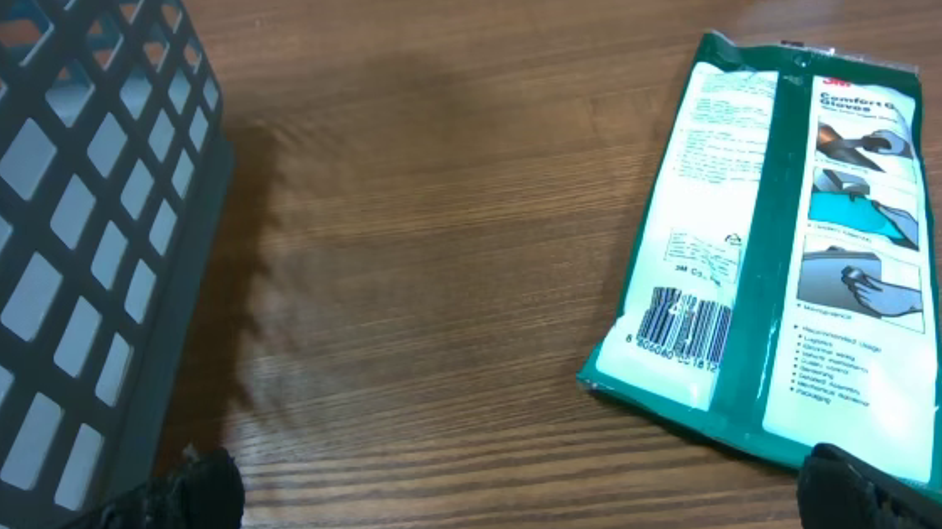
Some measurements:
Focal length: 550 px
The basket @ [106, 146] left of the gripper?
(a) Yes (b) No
(a) Yes
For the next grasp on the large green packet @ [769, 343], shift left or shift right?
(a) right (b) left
(a) right
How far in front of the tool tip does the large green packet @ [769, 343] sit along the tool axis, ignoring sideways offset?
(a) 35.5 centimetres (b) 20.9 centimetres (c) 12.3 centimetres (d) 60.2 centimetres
(c) 12.3 centimetres
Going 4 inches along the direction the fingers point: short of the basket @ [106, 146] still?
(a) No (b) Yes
(b) Yes
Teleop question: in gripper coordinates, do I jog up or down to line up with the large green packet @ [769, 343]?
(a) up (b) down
(b) down
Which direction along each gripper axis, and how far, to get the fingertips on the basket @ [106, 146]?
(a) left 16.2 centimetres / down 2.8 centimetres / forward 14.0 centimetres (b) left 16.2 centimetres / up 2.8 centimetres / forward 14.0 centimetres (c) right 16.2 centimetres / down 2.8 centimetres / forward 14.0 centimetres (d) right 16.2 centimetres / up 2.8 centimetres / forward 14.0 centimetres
(b) left 16.2 centimetres / up 2.8 centimetres / forward 14.0 centimetres
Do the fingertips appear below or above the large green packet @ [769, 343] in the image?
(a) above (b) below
(b) below
